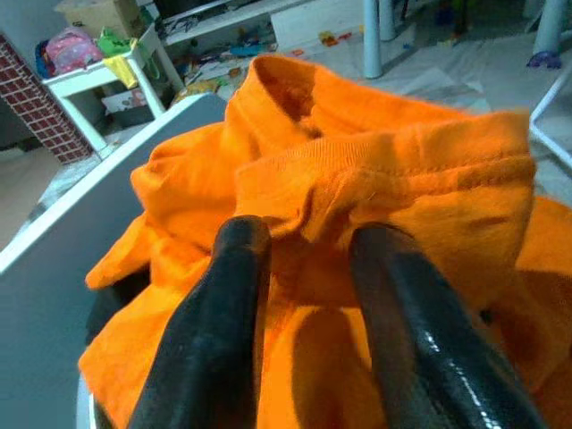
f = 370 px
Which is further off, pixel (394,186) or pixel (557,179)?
pixel (557,179)
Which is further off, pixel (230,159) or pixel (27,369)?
pixel (27,369)
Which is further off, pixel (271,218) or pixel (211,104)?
pixel (211,104)
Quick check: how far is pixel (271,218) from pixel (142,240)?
0.167 m
